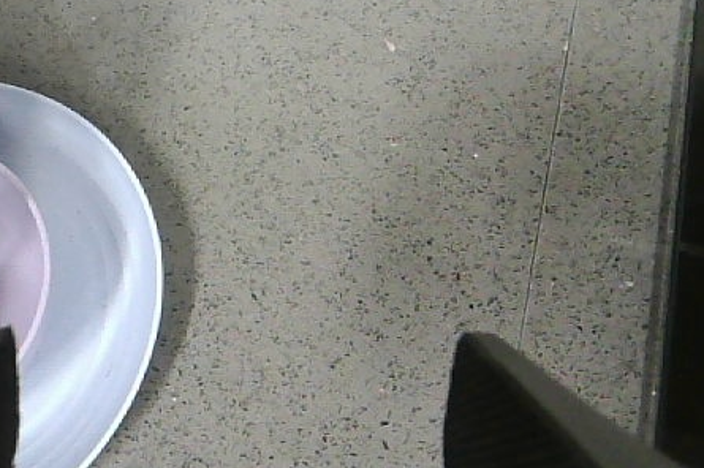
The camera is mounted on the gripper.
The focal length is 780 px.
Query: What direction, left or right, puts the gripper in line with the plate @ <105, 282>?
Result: Left.
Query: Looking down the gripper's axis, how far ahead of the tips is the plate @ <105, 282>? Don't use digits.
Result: Twenty-three centimetres.
